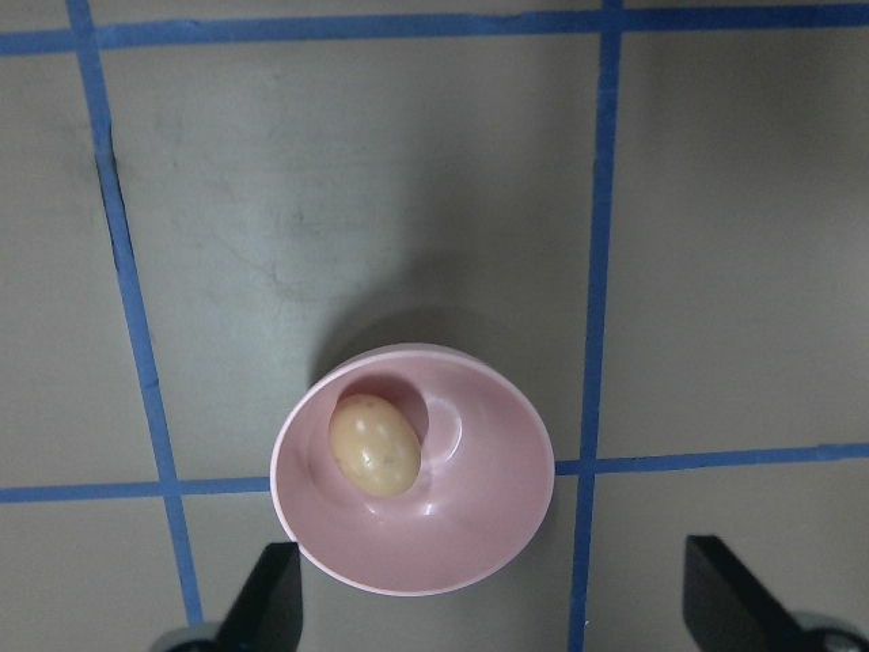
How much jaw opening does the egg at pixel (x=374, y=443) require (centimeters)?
5.5 centimeters

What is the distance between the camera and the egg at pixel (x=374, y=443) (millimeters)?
319 millimeters

